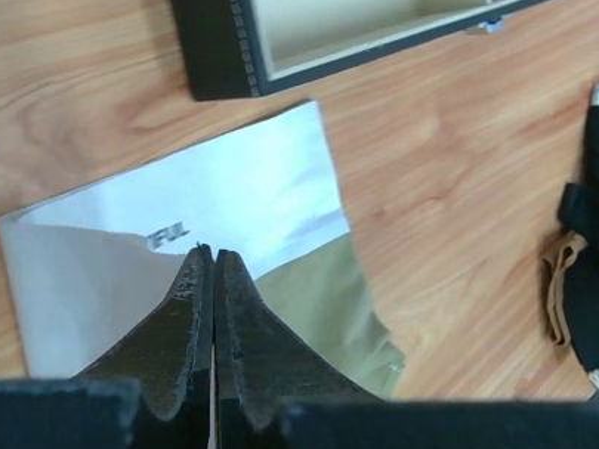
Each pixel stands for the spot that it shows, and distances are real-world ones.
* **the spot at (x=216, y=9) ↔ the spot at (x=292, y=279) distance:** 14.4 centimetres
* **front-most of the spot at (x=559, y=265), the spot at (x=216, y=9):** the spot at (x=216, y=9)
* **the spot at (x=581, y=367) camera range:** 53.5 centimetres
